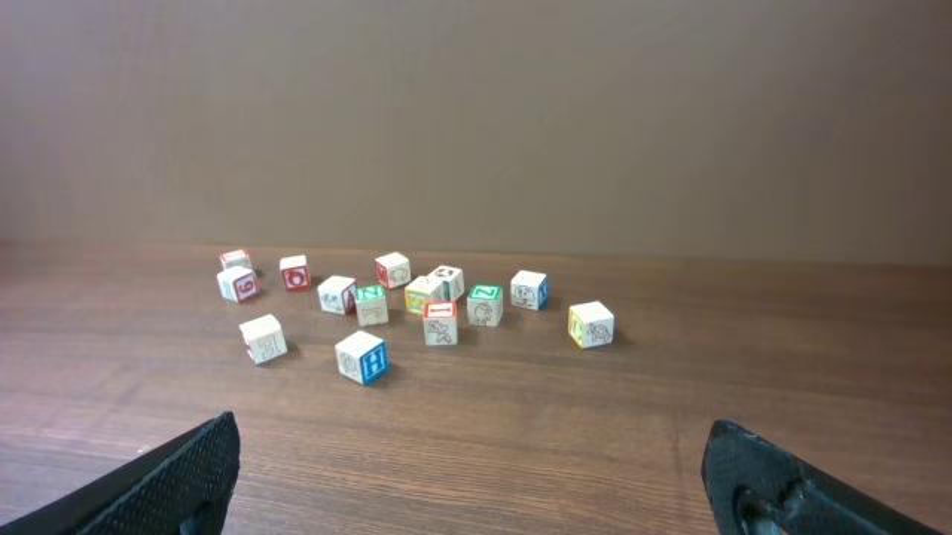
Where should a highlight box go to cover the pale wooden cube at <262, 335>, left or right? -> left
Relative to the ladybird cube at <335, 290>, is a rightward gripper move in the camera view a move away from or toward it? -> away from
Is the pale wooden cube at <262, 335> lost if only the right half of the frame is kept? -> yes
